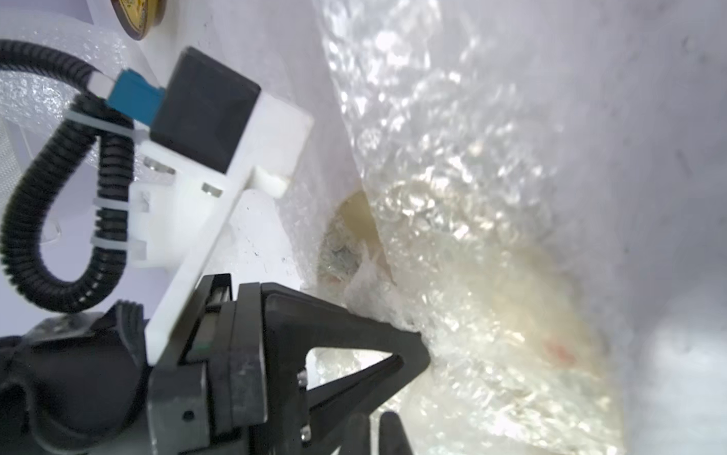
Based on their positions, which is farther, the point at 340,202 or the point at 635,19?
the point at 340,202

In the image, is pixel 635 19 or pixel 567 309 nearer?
pixel 635 19

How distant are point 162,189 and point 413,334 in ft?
0.383

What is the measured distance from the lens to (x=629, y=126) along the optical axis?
94 mm

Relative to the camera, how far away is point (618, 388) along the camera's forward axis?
0.112 meters

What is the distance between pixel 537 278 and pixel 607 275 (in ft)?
0.070

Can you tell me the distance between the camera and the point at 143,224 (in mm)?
126

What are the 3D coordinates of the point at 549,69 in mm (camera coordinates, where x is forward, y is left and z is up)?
(104, -56, 44)

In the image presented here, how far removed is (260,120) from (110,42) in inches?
16.87

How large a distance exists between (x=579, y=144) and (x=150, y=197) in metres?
0.144

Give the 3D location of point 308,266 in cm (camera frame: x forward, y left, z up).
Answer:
(24.8, 3.9, -2.6)

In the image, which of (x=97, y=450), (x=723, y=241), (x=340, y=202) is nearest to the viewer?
(x=723, y=241)

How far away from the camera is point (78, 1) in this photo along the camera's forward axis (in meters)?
0.549

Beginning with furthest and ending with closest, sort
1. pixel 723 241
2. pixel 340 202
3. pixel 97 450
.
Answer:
1. pixel 340 202
2. pixel 97 450
3. pixel 723 241

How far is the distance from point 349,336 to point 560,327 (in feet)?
0.264

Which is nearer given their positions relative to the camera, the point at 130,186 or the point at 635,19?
the point at 635,19

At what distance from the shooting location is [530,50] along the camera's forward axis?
0.350 ft

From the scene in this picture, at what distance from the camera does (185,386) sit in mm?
97

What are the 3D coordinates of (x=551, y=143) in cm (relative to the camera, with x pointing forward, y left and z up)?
(10.8, -6.0, 2.5)

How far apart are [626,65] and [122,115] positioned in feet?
0.507

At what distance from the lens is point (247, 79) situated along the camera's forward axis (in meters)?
0.119

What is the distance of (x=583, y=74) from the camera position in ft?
0.324

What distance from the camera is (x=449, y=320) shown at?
150mm
